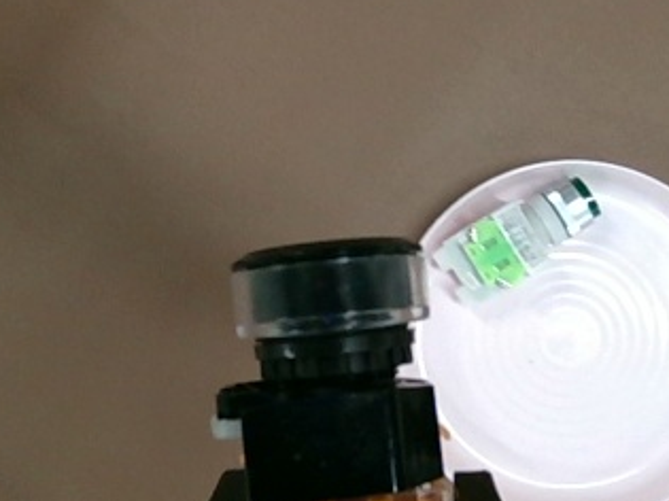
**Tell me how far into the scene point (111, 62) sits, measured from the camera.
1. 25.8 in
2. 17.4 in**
2

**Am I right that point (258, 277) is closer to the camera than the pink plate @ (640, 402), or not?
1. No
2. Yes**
2

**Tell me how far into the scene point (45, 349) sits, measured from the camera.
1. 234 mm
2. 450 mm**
2

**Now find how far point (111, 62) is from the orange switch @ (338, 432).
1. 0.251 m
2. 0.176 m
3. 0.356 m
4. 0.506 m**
3

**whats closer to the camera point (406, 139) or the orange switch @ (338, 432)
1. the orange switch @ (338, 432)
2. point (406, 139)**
1

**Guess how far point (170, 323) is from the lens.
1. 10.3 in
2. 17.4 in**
2

